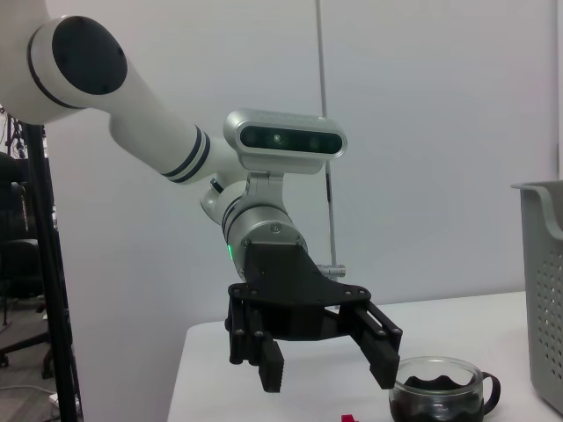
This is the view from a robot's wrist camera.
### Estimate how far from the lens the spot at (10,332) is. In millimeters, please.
2414

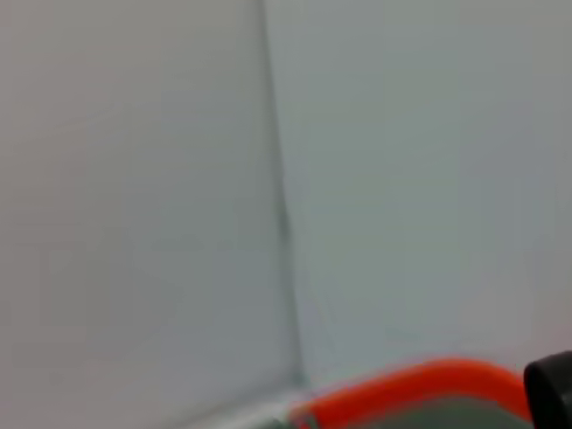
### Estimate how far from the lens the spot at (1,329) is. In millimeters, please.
648

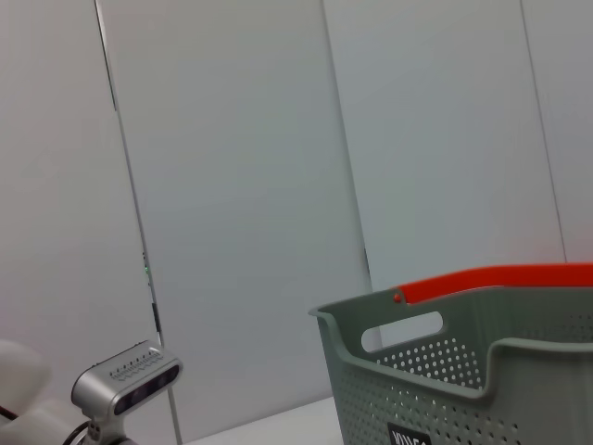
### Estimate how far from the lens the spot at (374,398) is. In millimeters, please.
478

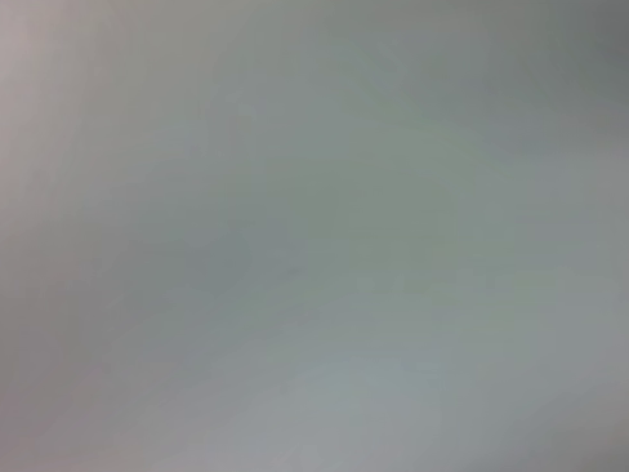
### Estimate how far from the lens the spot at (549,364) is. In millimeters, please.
200

